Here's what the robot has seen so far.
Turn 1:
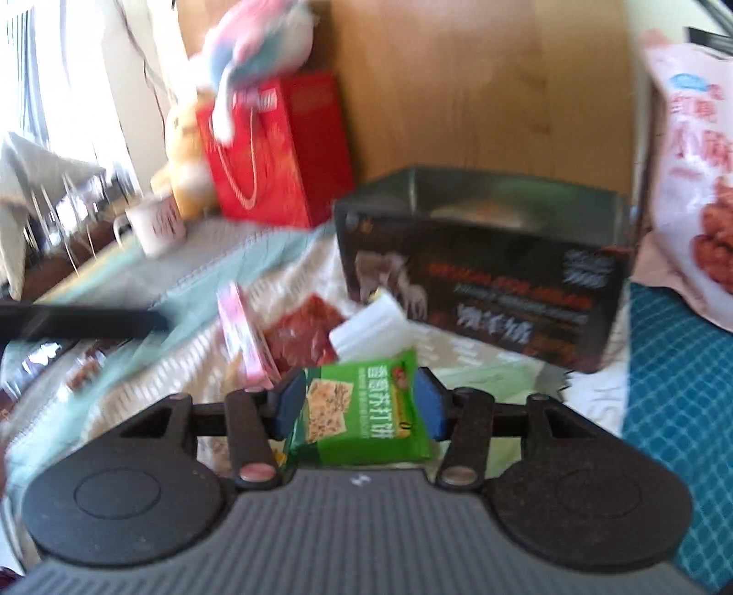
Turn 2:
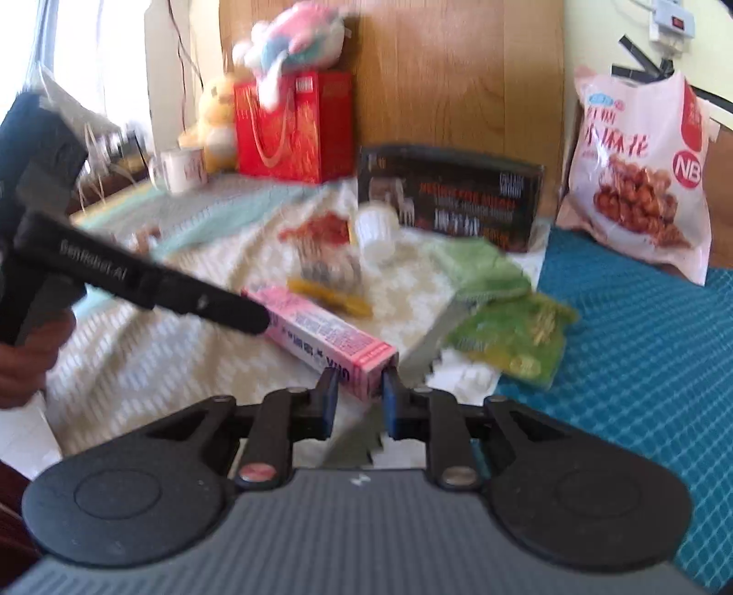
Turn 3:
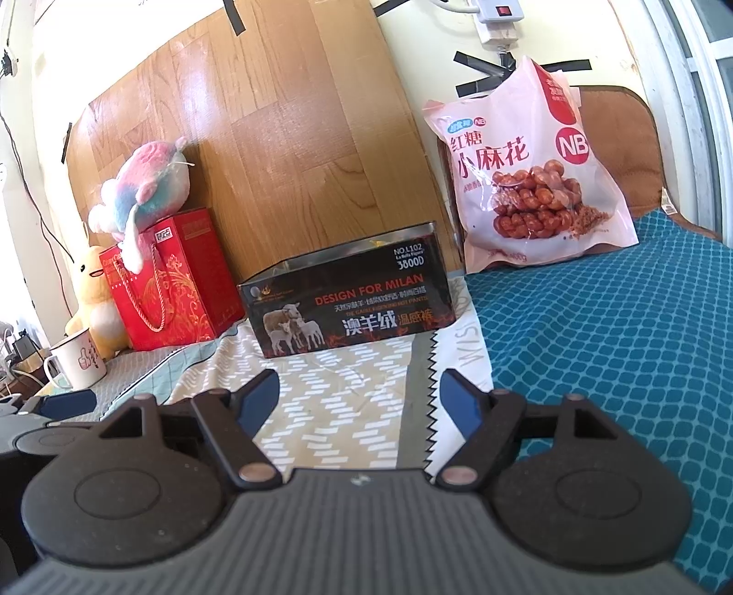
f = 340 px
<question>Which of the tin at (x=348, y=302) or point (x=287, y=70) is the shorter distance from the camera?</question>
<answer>tin at (x=348, y=302)</answer>
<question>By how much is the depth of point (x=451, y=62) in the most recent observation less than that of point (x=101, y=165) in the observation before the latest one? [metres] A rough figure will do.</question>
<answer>0.30</answer>
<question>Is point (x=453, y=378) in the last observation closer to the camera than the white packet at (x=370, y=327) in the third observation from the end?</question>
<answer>yes</answer>
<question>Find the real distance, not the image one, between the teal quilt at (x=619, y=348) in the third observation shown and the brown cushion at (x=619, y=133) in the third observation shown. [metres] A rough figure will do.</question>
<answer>0.40</answer>
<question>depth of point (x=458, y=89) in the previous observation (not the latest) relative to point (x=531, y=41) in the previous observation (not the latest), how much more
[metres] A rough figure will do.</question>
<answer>0.11</answer>
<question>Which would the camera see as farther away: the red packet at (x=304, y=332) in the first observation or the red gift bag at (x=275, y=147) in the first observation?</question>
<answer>red gift bag</answer>
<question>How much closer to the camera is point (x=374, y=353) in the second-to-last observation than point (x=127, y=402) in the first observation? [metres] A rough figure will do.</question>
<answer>0.08</answer>
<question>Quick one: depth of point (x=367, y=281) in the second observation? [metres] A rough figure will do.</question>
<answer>0.27</answer>
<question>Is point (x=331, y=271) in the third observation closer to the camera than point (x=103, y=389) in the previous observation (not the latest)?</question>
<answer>no</answer>
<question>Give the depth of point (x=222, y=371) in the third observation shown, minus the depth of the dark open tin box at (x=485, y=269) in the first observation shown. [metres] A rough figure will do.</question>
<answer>0.15</answer>
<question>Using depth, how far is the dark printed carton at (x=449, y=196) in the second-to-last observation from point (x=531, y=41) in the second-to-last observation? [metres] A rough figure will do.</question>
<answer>0.29</answer>
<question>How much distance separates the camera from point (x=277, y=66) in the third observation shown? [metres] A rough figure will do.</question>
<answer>0.42</answer>
